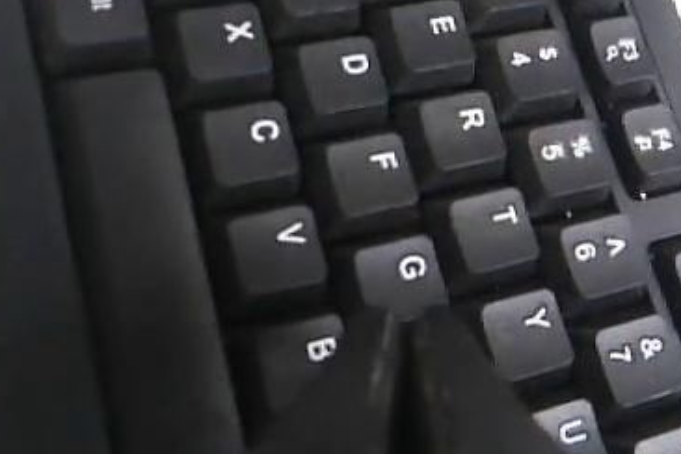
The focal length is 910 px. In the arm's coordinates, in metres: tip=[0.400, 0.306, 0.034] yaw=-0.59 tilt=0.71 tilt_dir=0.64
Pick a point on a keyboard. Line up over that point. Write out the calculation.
Keyboard: at (293, 43)
Where the gripper would land: (350, 427)
Offset right in the picture ~ -0.011 m
Offset up in the picture ~ 0.066 m
Picture right, in the arm's axes = (cos(yaw), sin(yaw)) = (cos(-0.59), sin(-0.59)) = (0.831, -0.556)
Picture up, in the arm's axes = (-sin(yaw), cos(yaw)) = (0.556, 0.831)
Move = offset right * picture right + offset up * picture up = -0.011 * (0.831, -0.556) + 0.066 * (0.556, 0.831) = (0.028, 0.061) m
Goal = tip + move = (0.400, 0.306) + (0.028, 0.061) = (0.428, 0.367) m
Distance to move = sqrt(0.028**2 + 0.061**2) = 0.067 m
Lined up before moving (within 0.02 m)? 0.067 >= 0.02, so no
